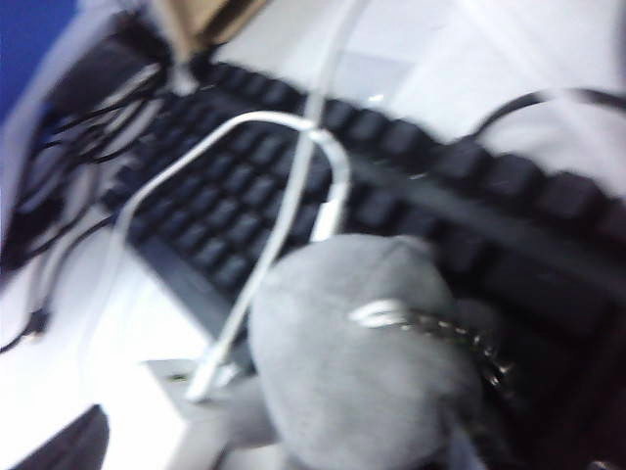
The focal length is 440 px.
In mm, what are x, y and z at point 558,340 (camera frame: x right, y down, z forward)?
(68, 30, 126)

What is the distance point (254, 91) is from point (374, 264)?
0.16m

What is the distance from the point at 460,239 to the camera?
0.15m

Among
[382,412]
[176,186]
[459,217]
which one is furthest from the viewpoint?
[176,186]

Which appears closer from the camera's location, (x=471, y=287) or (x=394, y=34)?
(x=471, y=287)

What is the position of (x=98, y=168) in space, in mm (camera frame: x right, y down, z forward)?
(-188, -55, 380)

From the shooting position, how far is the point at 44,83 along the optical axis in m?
0.37

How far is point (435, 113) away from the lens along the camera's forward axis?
223mm

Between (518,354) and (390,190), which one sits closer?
(518,354)

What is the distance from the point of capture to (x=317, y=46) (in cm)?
29.4

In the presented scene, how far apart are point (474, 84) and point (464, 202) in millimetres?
86

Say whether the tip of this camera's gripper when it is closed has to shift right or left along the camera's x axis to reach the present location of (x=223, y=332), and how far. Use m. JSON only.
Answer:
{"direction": "left", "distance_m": 0.033}

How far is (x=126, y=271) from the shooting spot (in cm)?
30.3

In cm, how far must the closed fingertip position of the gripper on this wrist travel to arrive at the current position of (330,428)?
1.9

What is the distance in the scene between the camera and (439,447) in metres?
0.10

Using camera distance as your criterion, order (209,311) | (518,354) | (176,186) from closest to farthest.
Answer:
(518,354), (209,311), (176,186)

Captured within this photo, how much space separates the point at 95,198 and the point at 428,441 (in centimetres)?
34.2

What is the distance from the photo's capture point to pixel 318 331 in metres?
0.12

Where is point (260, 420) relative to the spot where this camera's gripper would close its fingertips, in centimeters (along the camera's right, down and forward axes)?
(-1.0, 2.5, 5.3)

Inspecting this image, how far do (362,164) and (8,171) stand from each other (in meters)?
0.34

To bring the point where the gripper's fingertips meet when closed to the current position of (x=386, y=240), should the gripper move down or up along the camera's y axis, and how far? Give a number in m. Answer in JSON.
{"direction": "up", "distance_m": 0.035}

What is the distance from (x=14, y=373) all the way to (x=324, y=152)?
0.30 metres

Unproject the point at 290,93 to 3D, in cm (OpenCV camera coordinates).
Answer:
(-1.5, -7.3, 23.3)

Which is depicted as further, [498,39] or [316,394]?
[498,39]

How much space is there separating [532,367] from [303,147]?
13.1cm

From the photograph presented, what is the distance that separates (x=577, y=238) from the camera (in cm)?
13.6

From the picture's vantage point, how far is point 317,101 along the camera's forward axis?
0.22 metres
